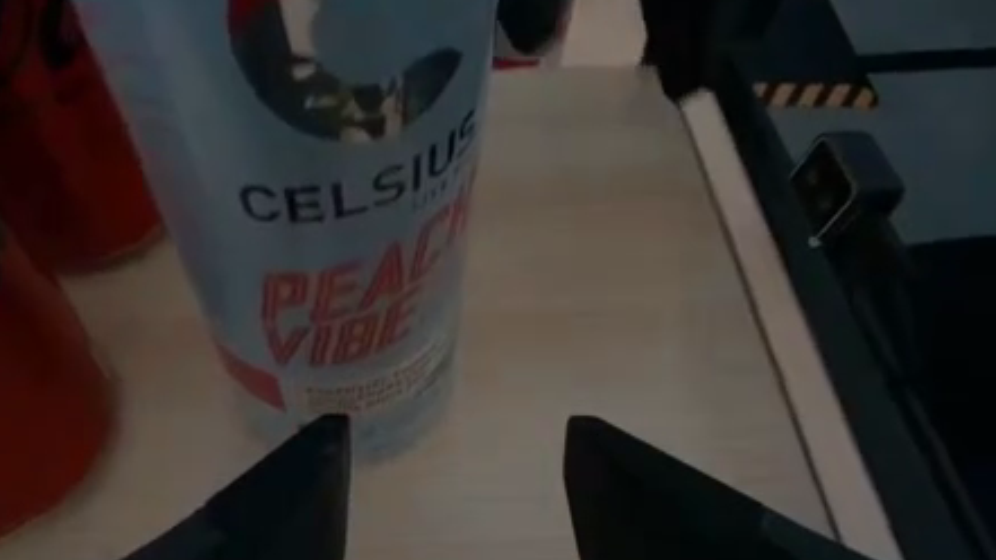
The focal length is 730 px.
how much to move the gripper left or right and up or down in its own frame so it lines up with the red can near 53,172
Aligning the claw with the red can near 53,172 in the tool frame takes 9.8 cm to the left and 2.8 cm up.

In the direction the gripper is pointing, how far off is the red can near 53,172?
The red can near 53,172 is 9.2 cm ahead.

